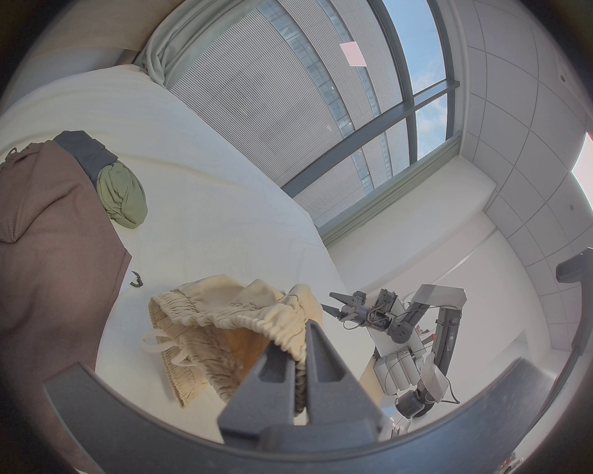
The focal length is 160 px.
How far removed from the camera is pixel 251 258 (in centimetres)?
47.0

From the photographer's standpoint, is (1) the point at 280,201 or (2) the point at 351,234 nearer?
(1) the point at 280,201

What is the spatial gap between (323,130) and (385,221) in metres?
1.45

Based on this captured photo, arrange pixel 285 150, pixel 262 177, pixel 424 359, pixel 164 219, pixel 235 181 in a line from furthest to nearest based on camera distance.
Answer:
pixel 424 359
pixel 285 150
pixel 262 177
pixel 235 181
pixel 164 219

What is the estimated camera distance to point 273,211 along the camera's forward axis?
865 mm

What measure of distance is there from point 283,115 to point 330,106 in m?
0.41

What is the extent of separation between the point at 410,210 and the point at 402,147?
84.1 cm

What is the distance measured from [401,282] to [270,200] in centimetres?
237.1

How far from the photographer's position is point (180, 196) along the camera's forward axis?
34.6 cm

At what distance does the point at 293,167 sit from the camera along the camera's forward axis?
1451 millimetres

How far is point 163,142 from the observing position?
0.37m

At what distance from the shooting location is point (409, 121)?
126.1 centimetres

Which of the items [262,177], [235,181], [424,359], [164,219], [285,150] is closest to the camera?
[164,219]

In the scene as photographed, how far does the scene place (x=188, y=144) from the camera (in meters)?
0.49

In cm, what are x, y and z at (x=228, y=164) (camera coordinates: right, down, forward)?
(-33.4, -36.0, 70.7)

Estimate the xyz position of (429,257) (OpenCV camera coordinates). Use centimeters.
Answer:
(208.9, 30.7, 204.8)

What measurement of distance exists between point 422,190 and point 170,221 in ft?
8.73

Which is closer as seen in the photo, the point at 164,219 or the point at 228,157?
the point at 164,219

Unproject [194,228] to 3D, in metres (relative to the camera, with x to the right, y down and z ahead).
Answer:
(-0.241, -0.021, 0.338)

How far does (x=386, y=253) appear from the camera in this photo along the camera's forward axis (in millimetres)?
1916

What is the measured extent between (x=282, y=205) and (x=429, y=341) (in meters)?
2.77

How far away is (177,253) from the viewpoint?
0.27m

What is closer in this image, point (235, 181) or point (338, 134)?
point (235, 181)
